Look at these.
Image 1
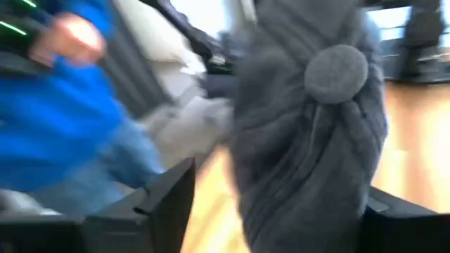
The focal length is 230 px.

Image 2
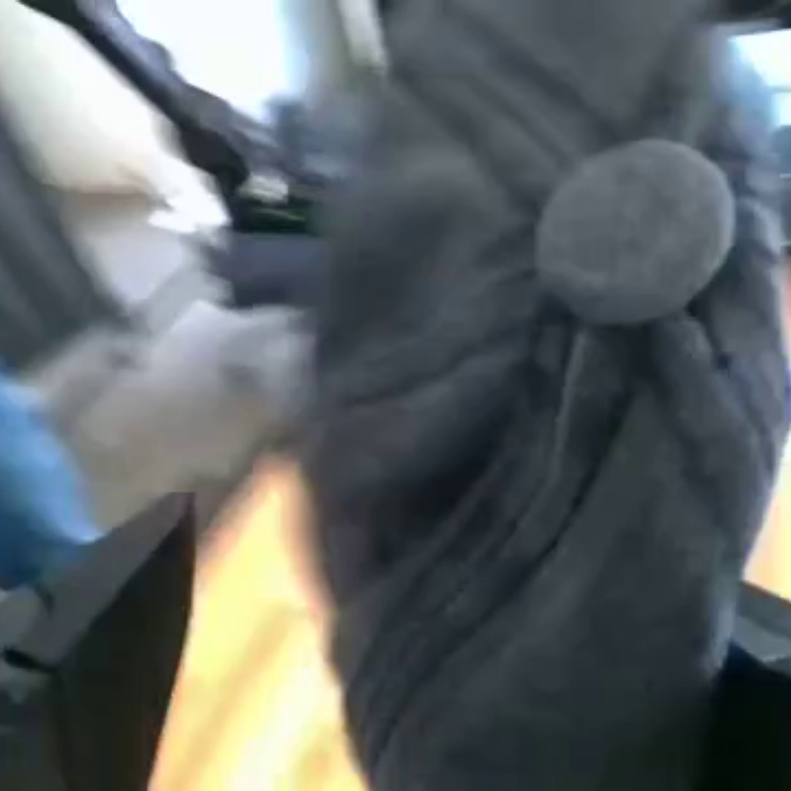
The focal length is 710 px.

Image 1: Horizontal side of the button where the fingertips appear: left
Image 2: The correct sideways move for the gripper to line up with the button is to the right.
